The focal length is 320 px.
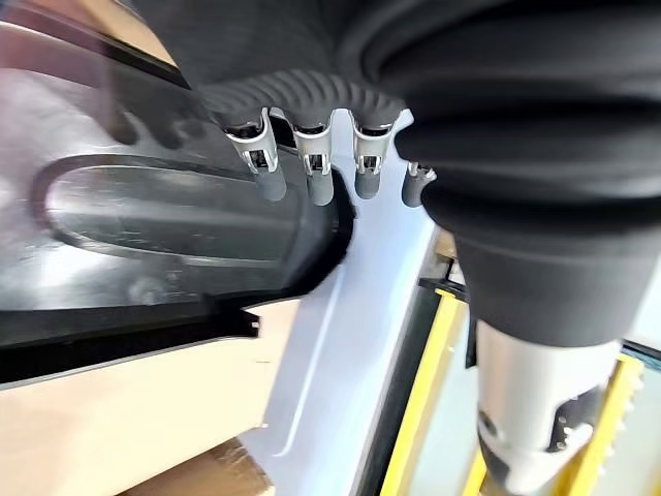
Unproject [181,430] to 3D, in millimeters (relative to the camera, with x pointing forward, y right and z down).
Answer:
(270, -130, 136)

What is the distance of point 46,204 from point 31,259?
0.028m

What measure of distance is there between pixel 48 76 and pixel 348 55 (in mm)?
159

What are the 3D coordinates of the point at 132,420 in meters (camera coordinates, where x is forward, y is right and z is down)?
(0.234, -0.148, 0.111)

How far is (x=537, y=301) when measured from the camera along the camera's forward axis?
5.9 centimetres

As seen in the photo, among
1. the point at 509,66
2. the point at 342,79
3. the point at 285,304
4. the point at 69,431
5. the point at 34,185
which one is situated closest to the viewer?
the point at 509,66

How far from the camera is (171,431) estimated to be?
0.263 m

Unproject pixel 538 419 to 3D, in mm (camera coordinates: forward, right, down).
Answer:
(70, 43, 33)

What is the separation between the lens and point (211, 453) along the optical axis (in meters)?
0.305

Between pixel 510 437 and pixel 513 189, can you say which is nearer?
pixel 513 189

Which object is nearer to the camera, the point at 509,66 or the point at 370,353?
the point at 509,66

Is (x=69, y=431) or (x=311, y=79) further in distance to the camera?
(x=69, y=431)

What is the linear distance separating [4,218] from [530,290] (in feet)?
0.673

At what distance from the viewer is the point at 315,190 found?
0.572ft

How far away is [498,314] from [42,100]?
198 millimetres

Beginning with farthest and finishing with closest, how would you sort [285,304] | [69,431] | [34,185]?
[285,304]
[69,431]
[34,185]

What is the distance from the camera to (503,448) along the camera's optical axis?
7.7cm

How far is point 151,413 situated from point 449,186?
27.2 cm

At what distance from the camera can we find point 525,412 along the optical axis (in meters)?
0.071

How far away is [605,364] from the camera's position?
0.064 metres

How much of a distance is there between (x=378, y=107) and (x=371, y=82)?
0.108ft

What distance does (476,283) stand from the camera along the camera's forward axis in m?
0.068

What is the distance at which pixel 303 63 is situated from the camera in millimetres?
68
